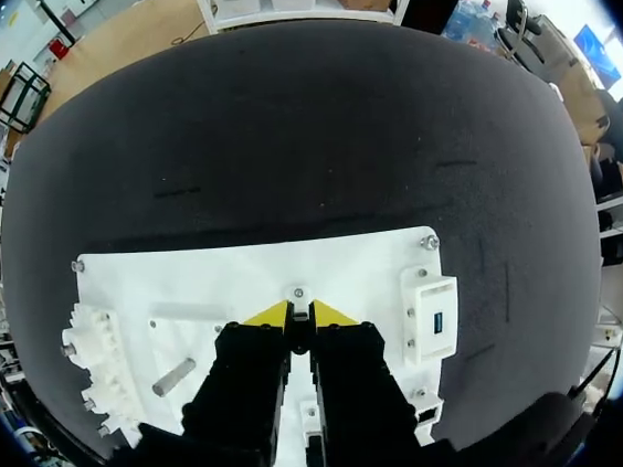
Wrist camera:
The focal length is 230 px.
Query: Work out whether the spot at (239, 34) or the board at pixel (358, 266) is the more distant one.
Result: spot at (239, 34)
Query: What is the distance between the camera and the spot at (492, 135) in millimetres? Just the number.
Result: 158
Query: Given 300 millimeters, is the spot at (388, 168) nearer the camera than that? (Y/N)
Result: Y
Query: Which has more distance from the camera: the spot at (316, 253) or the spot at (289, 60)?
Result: spot at (289, 60)
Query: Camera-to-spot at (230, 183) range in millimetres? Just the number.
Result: 146
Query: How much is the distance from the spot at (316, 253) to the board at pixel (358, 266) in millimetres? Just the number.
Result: 26
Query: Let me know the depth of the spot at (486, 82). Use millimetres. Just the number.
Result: 167
